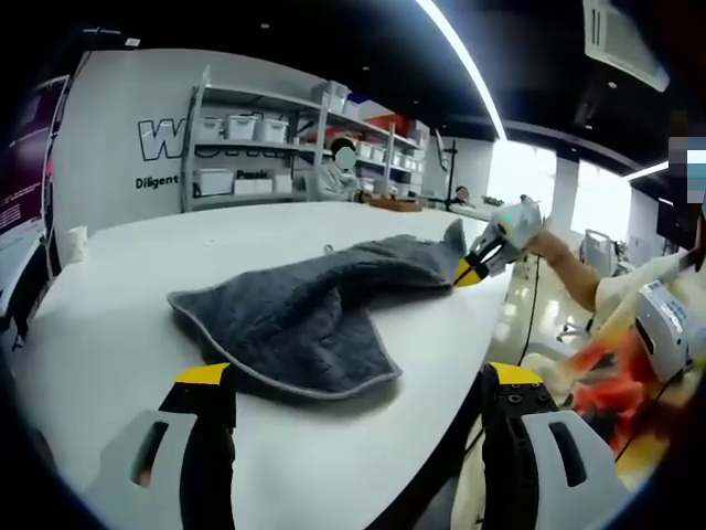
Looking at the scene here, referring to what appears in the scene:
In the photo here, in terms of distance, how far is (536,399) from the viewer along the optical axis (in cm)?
6.3

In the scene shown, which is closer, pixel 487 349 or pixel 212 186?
pixel 487 349

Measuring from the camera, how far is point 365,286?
32.0cm

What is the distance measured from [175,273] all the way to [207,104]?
2.673 meters

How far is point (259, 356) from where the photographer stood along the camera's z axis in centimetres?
18.6

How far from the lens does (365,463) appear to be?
0.384 feet

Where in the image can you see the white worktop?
(132, 288)

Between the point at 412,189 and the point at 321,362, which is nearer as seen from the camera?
the point at 321,362

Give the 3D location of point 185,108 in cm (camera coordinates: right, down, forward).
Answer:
(-189.7, -172.8, 161.4)

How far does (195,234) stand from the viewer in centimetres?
55.8

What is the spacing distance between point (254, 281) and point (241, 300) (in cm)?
6.1

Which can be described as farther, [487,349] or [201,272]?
[201,272]

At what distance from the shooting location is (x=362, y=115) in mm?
3719

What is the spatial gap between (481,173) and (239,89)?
5.457m

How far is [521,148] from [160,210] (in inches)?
271.93

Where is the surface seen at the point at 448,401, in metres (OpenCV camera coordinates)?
(0.082, 0.122, 0.173)

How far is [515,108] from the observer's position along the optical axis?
292.8cm

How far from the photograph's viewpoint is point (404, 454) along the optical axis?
0.125m
